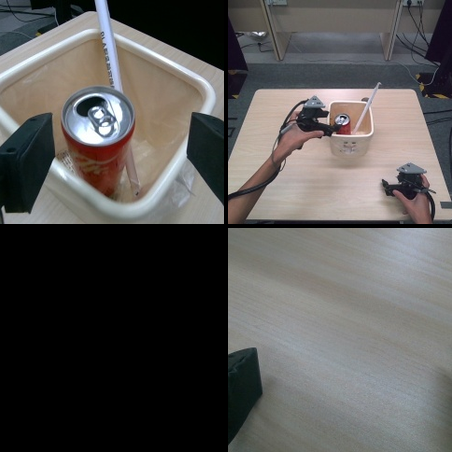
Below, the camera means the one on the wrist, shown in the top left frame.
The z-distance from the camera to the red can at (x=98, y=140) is 14.1 centimeters.
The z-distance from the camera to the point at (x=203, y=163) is 8.9 centimeters.
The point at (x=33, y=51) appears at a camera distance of 42.7 centimeters.
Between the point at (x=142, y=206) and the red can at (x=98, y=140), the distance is 5.0 centimeters.
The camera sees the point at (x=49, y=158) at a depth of 9.1 centimeters.
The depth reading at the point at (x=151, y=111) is 26.5 centimeters.
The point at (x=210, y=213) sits 26.6 centimeters from the camera.
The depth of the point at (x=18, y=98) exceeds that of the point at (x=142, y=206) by 7.1 centimeters.
